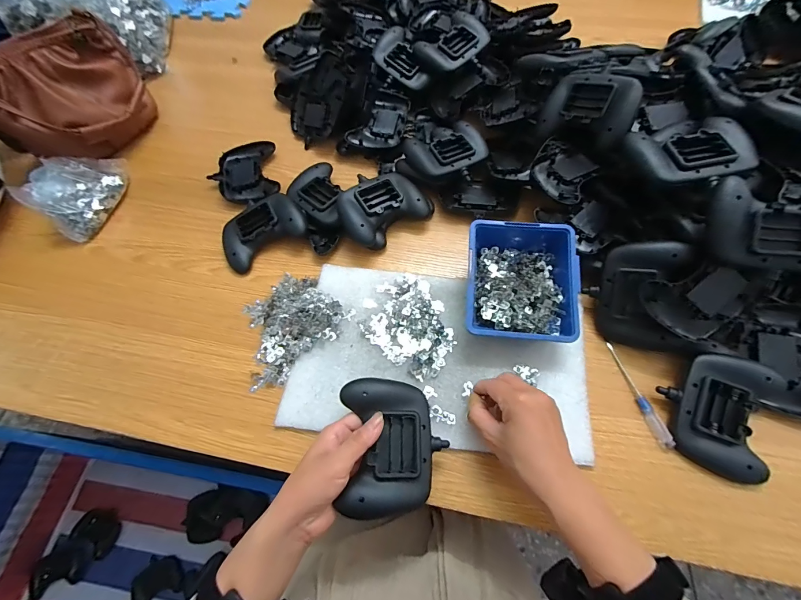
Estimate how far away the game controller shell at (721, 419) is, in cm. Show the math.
Edge pixels: (721, 354), (721, 477)
Physical size parallel to the image plane: about 12.9 cm
Size in the image = 477 - 354 = 123 px
Focal length: about 350 px
Distance from the camera = focal length * physical size / size in the image = 350 * 12.9 / 123 = 36.7 cm
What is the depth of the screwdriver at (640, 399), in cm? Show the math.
Edge pixels: (604, 342), (674, 448)
Physical size parallel to the image plane: about 14.2 cm
Size in the image = sqrt((674 - 604)^2 + (448 - 342)^2) = 127 px
Distance from the camera = focal length * physical size / size in the image = 350 * 14.2 / 127 = 39.1 cm
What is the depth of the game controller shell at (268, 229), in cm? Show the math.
Edge pixels: (227, 261), (302, 212)
Physical size parallel to the image plane: about 12.7 cm
Size in the image = sqrt((302 - 227)^2 + (261 - 212)^2) = 90 px
Distance from the camera = focal length * physical size / size in the image = 350 * 12.7 / 90 = 49.4 cm
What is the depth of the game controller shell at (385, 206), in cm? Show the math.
Edge pixels: (343, 231), (415, 184)
Physical size parallel to the image plane: about 12.3 cm
Size in the image = sqrt((415 - 343)^2 + (231 - 184)^2) = 86 px
Distance from the camera = focal length * physical size / size in the image = 350 * 12.3 / 86 = 50.1 cm
